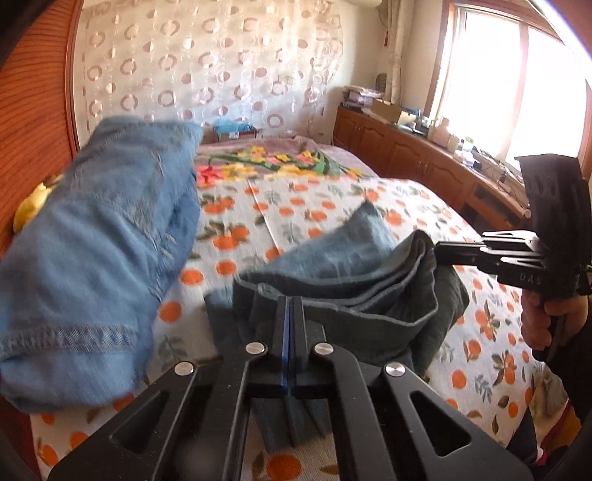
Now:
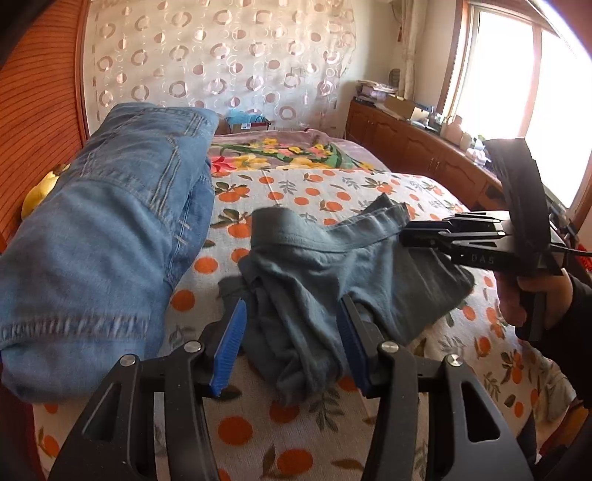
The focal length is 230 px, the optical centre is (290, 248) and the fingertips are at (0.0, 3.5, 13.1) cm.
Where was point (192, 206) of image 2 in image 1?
[178, 219]
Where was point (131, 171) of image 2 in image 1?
[116, 187]
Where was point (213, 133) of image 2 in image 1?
[197, 145]
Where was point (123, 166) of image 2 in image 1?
[109, 182]
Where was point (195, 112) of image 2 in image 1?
[179, 125]
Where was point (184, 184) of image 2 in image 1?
[168, 199]
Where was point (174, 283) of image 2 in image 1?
[161, 296]
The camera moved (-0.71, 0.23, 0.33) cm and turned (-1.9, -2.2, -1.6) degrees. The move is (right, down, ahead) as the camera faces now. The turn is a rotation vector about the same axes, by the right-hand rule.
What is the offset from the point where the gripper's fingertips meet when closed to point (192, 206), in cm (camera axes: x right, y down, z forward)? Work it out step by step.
In image 1: (178, 219)
Lens distortion: small
With the camera's turn undone = (178, 219) rotated by (1.9, 2.2, 1.6) degrees = (189, 209)
Disparity in x = 189 - 192 = -3 px, too small to triangulate
Estimated depth ≈ 20.6 cm
Right of the camera ≈ -9.5 cm
Down from the camera ≈ -4.1 cm
Offset = (right, down, depth) - fingertips = (-9.5, -4.1, 20.6) - (0.0, 3.5, 13.1) = (-9.5, -7.6, 7.5) cm
Would closing now pinch that exact spot? no
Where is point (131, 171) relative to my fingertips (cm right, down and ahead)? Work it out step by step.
In image 1: (116, 187)
Lens distortion: too large to triangulate
Estimated depth ≈ 11.3 cm
Right of the camera ≈ -10.1 cm
Down from the camera ≈ -4.9 cm
Offset = (right, down, depth) - fingertips = (-10.1, -4.9, 11.3) - (0.0, 3.5, 13.1) = (-10.1, -8.4, -1.8) cm
Would closing now pinch that exact spot? no
